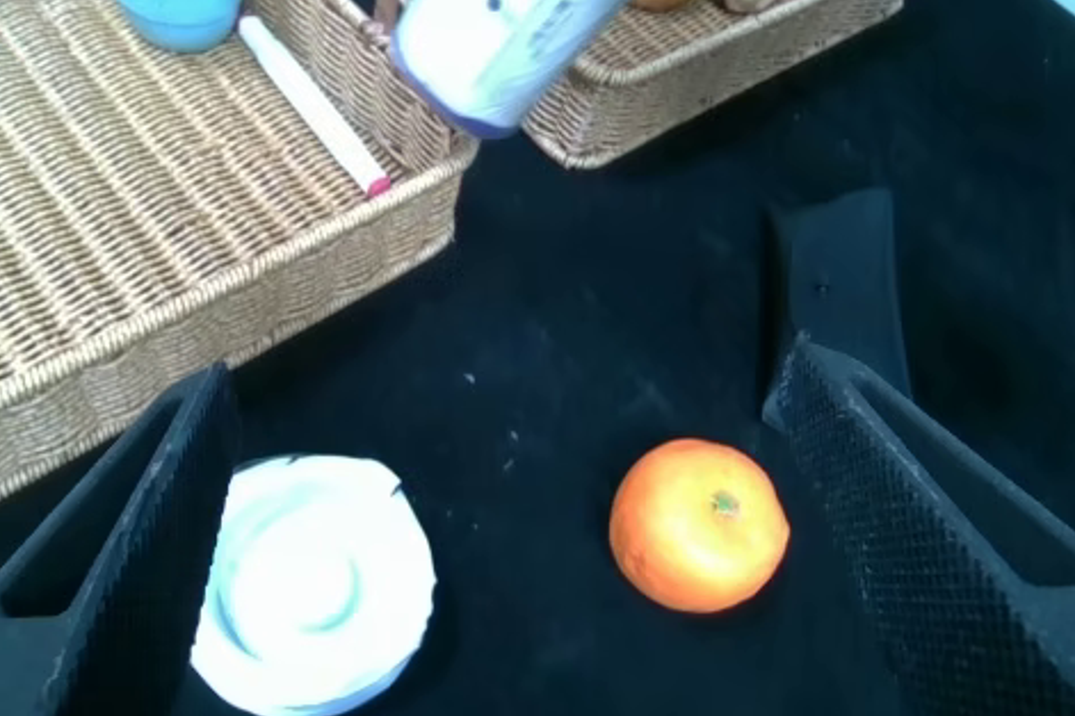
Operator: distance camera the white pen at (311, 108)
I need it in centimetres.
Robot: ~41.8 centimetres
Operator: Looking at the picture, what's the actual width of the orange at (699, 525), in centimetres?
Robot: ~7.3 centimetres
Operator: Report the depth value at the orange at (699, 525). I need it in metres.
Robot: ~0.304 metres
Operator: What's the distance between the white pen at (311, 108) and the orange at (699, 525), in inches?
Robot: ~12.0 inches
